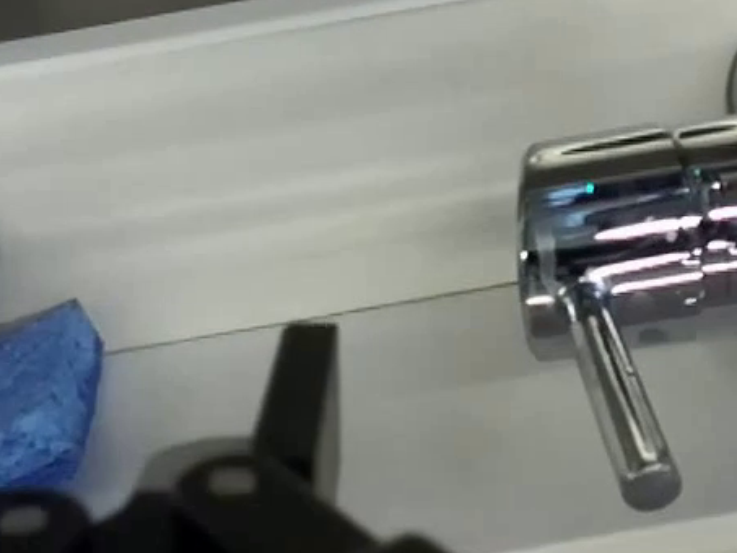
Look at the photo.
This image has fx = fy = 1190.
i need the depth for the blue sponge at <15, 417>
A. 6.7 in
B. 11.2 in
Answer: B
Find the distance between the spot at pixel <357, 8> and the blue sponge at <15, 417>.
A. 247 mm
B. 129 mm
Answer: B
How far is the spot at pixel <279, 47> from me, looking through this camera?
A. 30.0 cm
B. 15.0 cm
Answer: A
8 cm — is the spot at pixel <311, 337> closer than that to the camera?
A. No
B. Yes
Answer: A
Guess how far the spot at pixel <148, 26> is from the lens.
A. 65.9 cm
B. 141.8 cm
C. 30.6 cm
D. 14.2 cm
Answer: C
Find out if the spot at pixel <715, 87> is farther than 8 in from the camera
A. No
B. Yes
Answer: B
